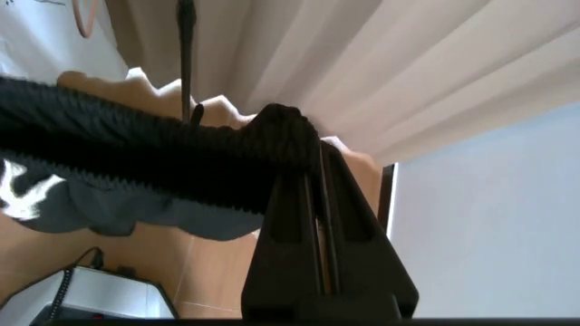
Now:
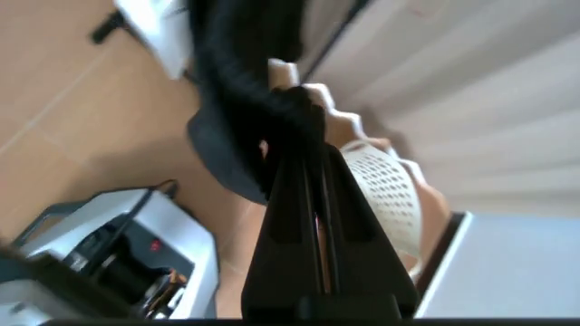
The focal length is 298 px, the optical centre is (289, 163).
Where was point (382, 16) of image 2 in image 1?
[238, 18]
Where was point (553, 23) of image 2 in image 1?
out of view
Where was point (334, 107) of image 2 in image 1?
[239, 113]
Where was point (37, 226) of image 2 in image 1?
out of view
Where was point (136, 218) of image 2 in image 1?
[65, 304]
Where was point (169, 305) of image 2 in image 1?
out of view
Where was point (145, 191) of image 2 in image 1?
[63, 273]
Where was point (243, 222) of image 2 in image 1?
[191, 256]
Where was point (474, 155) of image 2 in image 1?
[374, 113]
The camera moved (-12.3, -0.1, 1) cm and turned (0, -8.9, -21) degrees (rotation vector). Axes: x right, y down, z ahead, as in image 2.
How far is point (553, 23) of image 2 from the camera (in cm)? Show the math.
Same point in image 1: out of view, so can't triangulate
Depth ~ 56.7 cm
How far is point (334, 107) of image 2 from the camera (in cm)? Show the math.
Same point in image 1: (239, 113)
Lens distortion: small
With the camera's turn undone = (239, 113) rotated by (0, 8.9, 21) degrees = (306, 107)
Disparity in x = 306 - 334 = -28 px
Pixels from centre = 306 - 289 = 17 px
Depth = (focal length * move right - pixels from centre * move ahead) / disparity = (298 * (-12.3) - 17 * 1) / (-28) = (-3665.4 - 17) / (-28) = -3682.4 / (-28) = 131.5 cm
